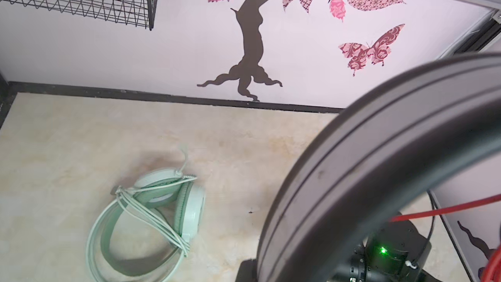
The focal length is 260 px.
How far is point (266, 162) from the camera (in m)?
0.69
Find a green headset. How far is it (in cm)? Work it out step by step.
Location: (162, 187)
Endpoints: (123, 188), (173, 273)
Apparent size = √((173 − 123)² + (273 − 188)²) = 99 px
True size ≈ 18.2 cm
Distance = focal length × true size ÷ apparent size = 260 × 18.2 ÷ 99 = 47.8 cm
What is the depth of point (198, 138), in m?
0.67
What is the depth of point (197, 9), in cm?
56.6
